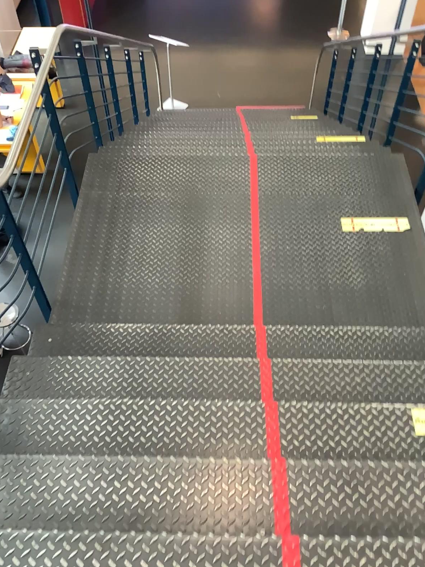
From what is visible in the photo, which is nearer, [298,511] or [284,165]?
[298,511]

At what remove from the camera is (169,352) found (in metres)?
2.66

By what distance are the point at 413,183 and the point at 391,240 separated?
55 centimetres

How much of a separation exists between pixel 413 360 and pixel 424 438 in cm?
58

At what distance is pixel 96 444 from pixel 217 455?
0.44 m

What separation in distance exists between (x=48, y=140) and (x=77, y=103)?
82 centimetres

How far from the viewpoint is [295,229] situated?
348cm

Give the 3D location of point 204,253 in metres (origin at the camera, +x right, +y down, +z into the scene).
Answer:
(-0.05, -0.18, 3.38)

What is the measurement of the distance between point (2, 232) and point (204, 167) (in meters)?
1.69

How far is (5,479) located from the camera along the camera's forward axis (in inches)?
73.3

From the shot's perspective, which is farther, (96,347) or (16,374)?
(96,347)

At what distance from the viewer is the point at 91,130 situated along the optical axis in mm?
4412

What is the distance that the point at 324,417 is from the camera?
221 cm

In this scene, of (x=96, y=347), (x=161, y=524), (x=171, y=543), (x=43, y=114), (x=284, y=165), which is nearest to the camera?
(x=171, y=543)

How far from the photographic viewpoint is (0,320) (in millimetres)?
2487

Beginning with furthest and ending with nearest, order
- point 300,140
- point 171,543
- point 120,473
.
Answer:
point 300,140, point 120,473, point 171,543

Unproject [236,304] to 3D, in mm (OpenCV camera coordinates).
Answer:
(129, 115, 3106)

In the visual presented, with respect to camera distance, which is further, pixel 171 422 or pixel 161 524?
pixel 171 422

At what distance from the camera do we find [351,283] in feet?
10.6

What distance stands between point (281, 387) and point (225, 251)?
1179 millimetres

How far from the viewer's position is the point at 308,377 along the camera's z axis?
2.49 meters

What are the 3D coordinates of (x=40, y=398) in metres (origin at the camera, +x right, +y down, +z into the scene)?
(-0.70, 0.47, 2.32)

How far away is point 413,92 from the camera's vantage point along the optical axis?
3.78m
